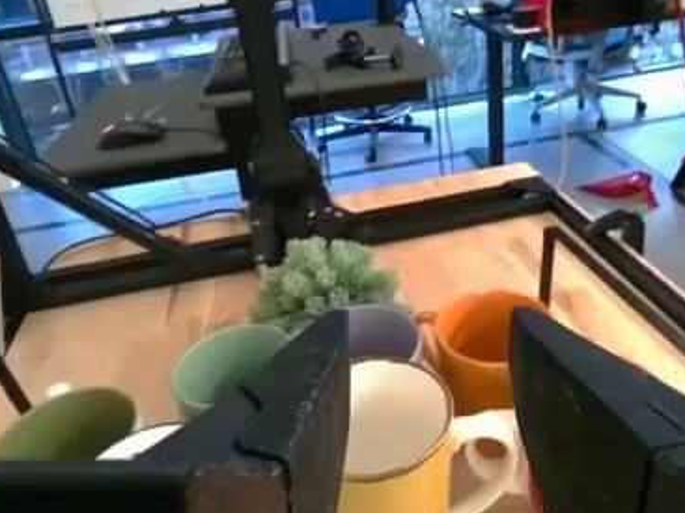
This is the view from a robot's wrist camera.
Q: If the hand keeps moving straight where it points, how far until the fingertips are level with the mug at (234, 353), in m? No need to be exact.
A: 0.30 meters
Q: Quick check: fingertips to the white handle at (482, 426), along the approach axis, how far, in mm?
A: 200 millimeters
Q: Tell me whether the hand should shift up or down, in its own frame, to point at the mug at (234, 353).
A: Down
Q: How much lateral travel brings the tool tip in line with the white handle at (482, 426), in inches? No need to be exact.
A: 2 inches right
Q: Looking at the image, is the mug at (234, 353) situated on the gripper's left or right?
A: Left
